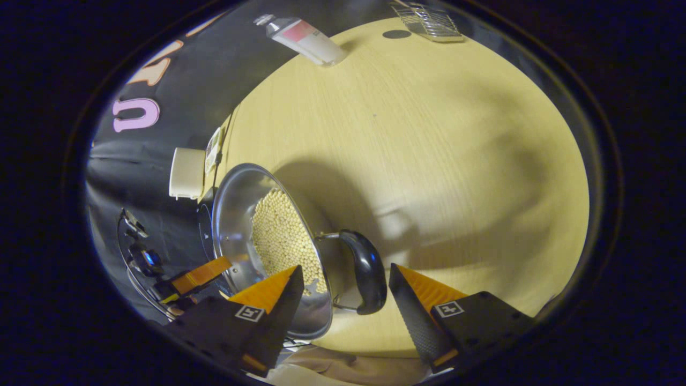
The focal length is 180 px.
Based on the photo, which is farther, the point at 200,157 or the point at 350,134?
the point at 200,157

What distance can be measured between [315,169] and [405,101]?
0.506 ft

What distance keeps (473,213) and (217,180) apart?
2.048 feet

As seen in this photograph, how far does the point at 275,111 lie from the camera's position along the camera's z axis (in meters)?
0.295

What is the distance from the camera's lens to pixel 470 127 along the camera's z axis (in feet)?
0.411

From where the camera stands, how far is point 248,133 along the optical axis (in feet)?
1.142

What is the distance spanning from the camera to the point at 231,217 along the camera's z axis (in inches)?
10.65

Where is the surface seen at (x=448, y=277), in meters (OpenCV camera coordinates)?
(0.109, 0.095, 0.134)

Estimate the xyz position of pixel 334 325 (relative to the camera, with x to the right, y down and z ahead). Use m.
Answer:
(-0.014, 0.237, 0.205)

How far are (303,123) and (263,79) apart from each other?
1.121 ft

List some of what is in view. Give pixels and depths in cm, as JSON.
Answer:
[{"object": "pot", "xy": [235, 225], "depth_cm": 27.9}]

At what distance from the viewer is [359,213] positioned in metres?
0.191

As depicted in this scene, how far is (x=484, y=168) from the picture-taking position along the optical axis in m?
0.120

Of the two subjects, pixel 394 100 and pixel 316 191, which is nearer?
pixel 394 100

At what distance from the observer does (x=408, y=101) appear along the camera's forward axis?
0.160 meters

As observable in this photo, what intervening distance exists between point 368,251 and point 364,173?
108mm

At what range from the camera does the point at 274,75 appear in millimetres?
329

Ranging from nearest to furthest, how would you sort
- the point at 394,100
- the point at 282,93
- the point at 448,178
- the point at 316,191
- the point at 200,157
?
the point at 448,178 < the point at 394,100 < the point at 316,191 < the point at 282,93 < the point at 200,157
